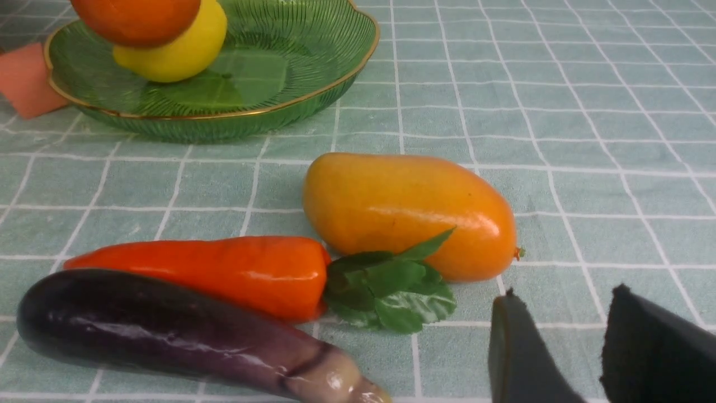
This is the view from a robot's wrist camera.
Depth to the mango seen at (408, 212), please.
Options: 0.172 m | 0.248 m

0.248 m

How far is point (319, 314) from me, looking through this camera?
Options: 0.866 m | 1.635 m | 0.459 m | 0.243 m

0.243 m

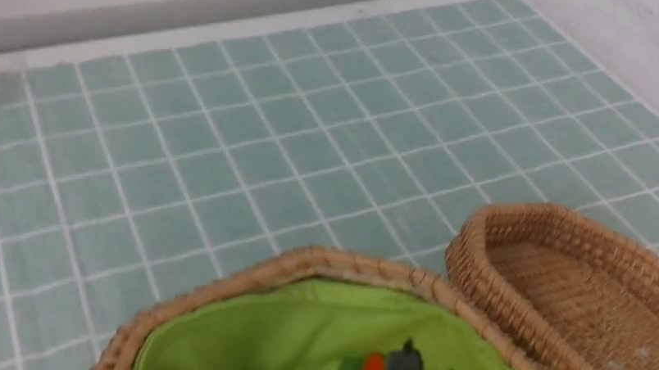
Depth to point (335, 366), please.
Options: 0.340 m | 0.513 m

0.340 m

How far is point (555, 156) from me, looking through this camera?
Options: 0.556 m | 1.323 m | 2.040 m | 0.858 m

0.556 m

